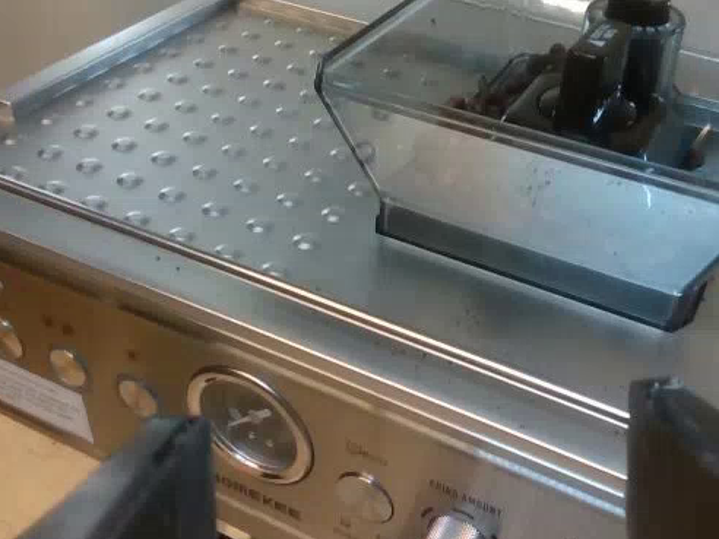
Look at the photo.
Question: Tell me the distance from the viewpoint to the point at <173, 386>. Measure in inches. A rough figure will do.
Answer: 11 inches

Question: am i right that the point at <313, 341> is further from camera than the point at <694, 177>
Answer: yes

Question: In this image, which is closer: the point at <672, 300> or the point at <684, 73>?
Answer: the point at <672, 300>

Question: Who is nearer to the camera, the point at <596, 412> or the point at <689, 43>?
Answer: the point at <596, 412>

